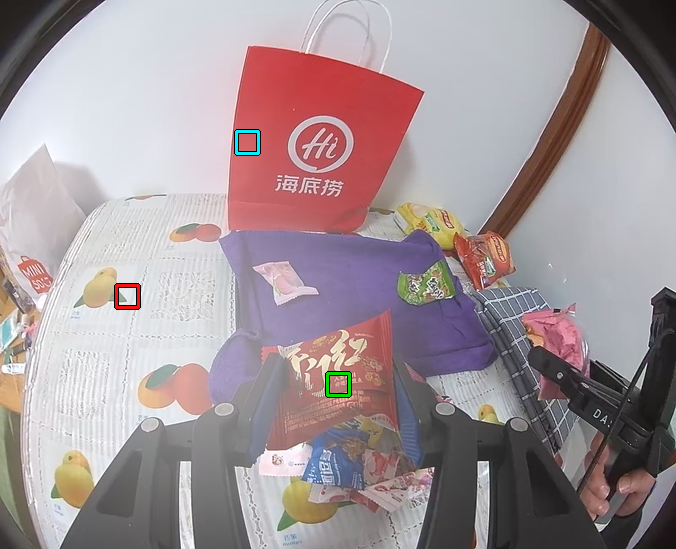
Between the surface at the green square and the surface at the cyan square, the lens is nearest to the surface at the green square.
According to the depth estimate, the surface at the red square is 0.245 m from the camera.
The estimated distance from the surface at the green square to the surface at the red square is 0.293 m.
